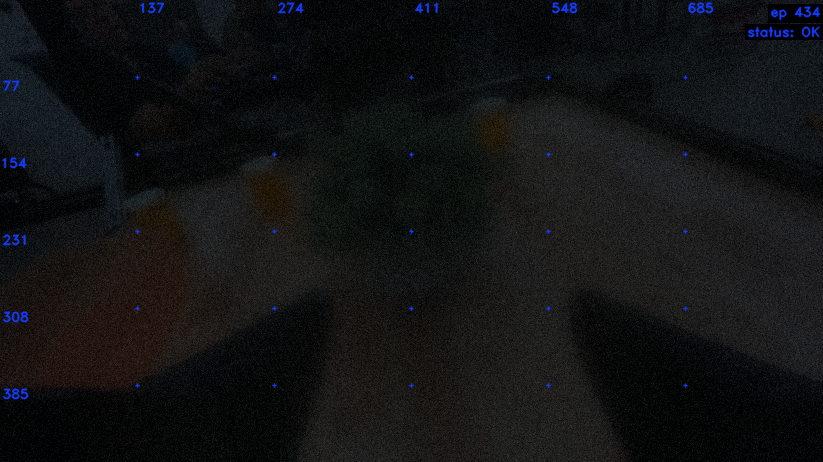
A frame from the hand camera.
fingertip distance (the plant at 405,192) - 161 mm
